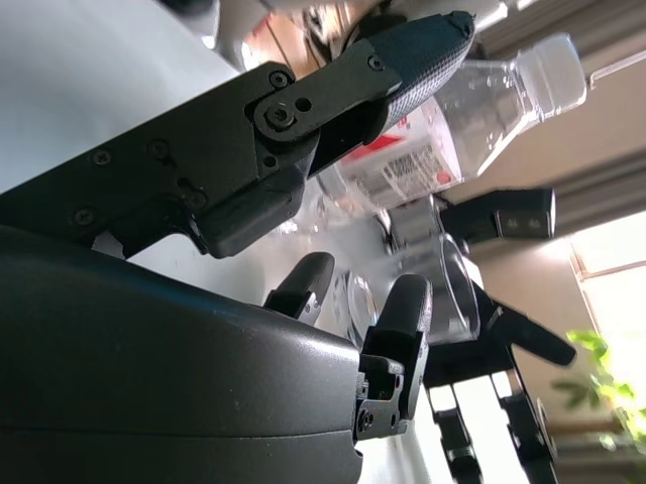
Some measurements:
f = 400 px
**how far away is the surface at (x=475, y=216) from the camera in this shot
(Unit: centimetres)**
35.1

